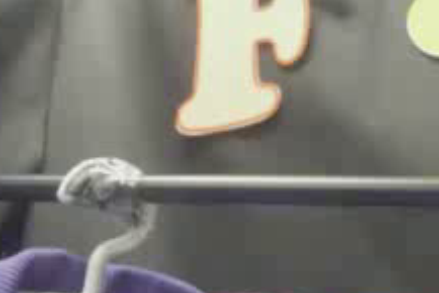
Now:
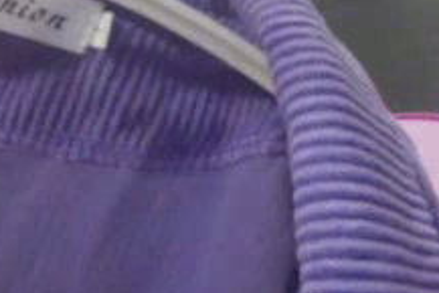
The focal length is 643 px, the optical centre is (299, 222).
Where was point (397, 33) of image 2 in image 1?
[247, 233]
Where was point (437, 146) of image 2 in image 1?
out of view
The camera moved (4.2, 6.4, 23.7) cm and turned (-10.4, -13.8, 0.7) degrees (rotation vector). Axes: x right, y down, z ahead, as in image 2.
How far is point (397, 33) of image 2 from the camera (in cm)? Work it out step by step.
In image 1: (247, 233)
Lens distortion: too large to triangulate
Depth ≈ 54.9 cm
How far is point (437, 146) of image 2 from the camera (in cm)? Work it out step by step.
In image 1: out of view, so can't triangulate
Depth ≈ 52.0 cm
